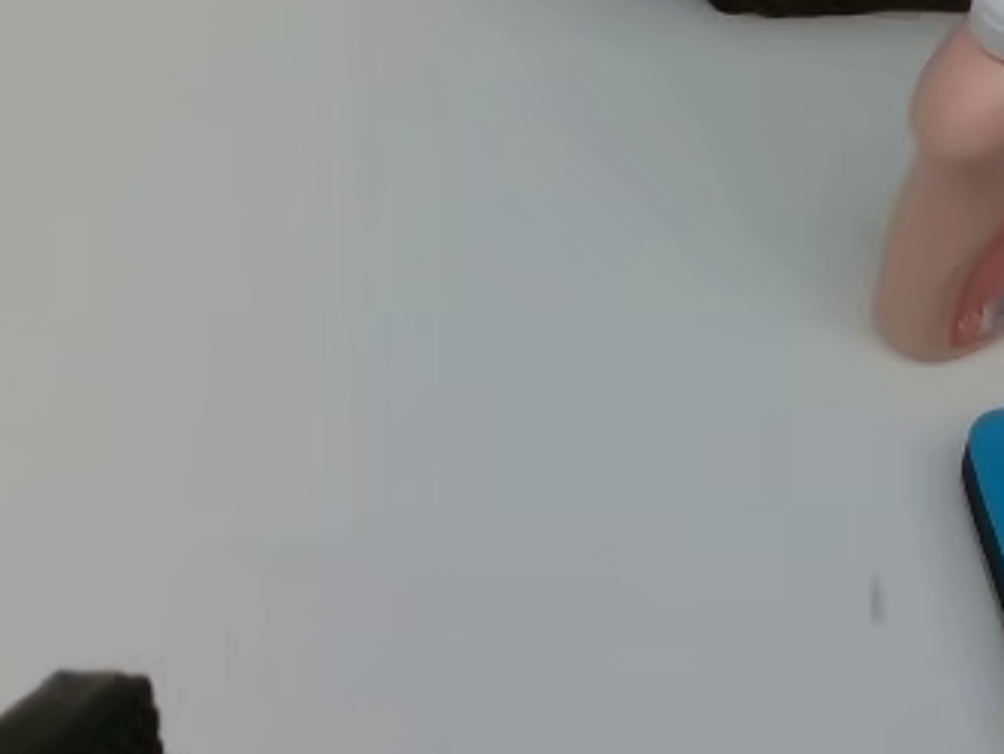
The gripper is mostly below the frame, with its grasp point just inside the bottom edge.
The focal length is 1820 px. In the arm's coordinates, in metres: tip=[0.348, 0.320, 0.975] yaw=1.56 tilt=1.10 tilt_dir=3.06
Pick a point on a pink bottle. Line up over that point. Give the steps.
Pink bottle: at (996, 161)
Where the gripper would land: below the picture
Gap right in the picture ≈ 0.090 m
Gap up in the picture ≈ 0.227 m
Picture right, in the arm's axes = (cos(yaw), sin(yaw)) = (cos(1.56), sin(1.56)) = (0.011, 1.000)
Picture up, in the arm's axes = (-sin(yaw), cos(yaw)) = (-1.000, 0.011)
Move = gap right * picture right + gap up * picture up = 0.090 * (0.011, 1.000) + 0.227 * (-1.000, 0.011) = (-0.226, 0.092) m
New position = tip + move = (0.348, 0.320) + (-0.226, 0.092) = (0.122, 0.412) m
Distance to move = sqrt((-0.226)^2 + 0.092^2) = 0.244 m
Lined up already (within 0.02 m)? 0.244 >= 0.02, so no
